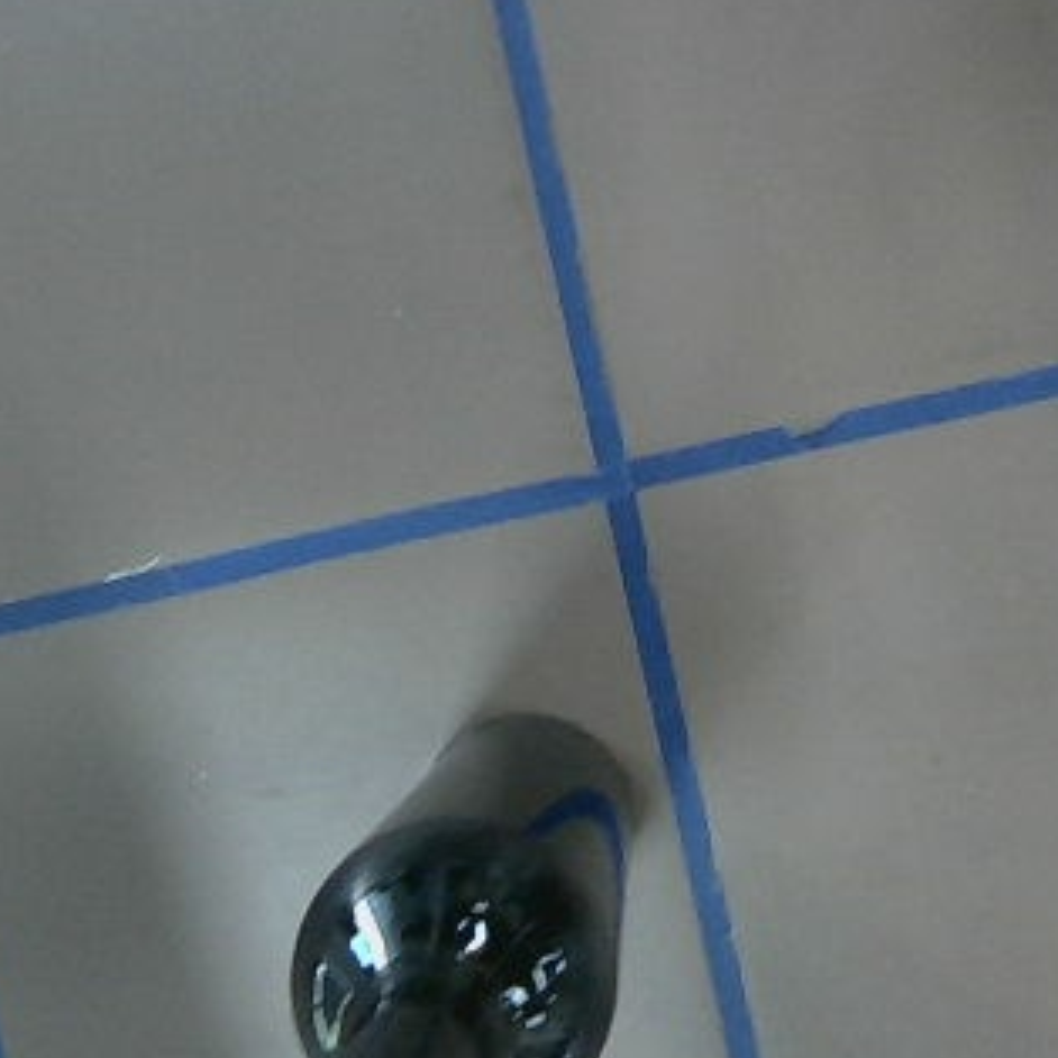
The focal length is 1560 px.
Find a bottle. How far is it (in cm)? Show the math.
Position in the image: (456, 948)
Edges: (290, 993), (612, 1016)
Apparent size = sqrt((612 - 290)^2 + (1016 - 993)^2) = 323 px
True size ≈ 7.1 cm
Distance = focal length * true size / apparent size = 1560 * 7.1 / 323 = 34.3 cm
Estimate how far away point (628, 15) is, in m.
0.470
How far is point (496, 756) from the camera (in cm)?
43.0
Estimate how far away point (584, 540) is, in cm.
48.4
